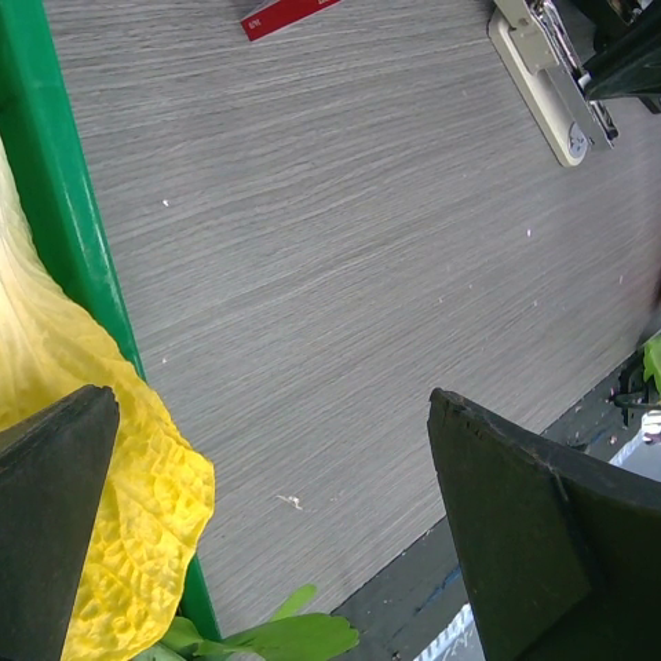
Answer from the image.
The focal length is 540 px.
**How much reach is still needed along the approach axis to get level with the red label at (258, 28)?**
Approximately 18.1 cm.

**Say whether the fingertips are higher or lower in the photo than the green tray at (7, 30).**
In the photo, the fingertips appear lower than the green tray at (7, 30).

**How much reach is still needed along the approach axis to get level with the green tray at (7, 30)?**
Approximately 7.5 cm.

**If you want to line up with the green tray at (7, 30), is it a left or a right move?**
Looks like left.

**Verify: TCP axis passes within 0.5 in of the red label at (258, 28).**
No

